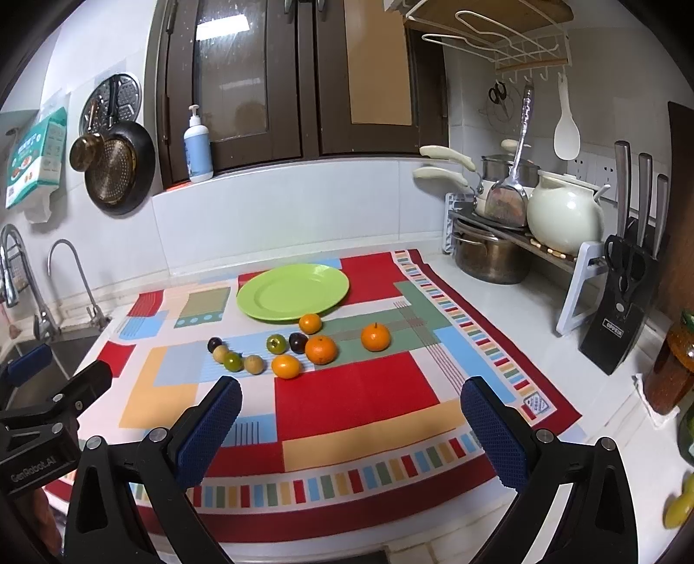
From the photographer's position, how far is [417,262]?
0.62 meters

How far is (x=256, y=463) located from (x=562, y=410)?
36.3 centimetres

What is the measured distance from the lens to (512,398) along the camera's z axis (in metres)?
0.27

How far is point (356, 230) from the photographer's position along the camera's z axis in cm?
62.3

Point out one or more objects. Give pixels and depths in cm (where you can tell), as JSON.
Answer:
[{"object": "white pot", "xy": [564, 216], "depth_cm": 30.3}, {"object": "colourful patterned cloth", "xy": [356, 390], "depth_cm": 30.9}, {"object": "knife block", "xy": [625, 299]}, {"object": "empty green plate", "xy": [292, 292], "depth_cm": 52.3}]

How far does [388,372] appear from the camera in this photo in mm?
333

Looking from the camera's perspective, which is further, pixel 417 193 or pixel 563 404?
pixel 417 193

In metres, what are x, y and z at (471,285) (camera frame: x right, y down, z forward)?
(0.256, -0.028, 0.528)

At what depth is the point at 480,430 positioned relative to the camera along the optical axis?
3.23 inches

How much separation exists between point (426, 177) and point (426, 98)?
252mm

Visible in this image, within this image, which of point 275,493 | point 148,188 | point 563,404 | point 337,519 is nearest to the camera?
point 337,519

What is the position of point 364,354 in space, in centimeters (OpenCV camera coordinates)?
(1.9, 7.8, 36.5)

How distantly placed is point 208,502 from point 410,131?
808 mm

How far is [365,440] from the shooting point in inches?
9.76

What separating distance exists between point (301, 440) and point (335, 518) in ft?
0.31

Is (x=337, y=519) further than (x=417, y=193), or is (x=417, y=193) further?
(x=417, y=193)

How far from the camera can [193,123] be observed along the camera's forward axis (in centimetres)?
41.8

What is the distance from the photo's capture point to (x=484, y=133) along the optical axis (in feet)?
1.78
